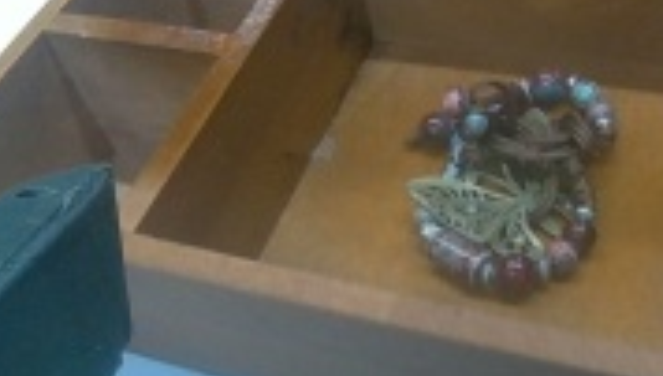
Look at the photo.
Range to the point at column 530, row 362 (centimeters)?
13.4 centimeters.
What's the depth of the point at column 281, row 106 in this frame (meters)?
0.216 meters.
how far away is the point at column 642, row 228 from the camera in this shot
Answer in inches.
7.8 inches.
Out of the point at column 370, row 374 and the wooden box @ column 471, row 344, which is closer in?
The wooden box @ column 471, row 344.
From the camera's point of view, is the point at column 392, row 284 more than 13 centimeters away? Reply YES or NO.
YES.
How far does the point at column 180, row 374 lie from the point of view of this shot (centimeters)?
20.4 centimeters.
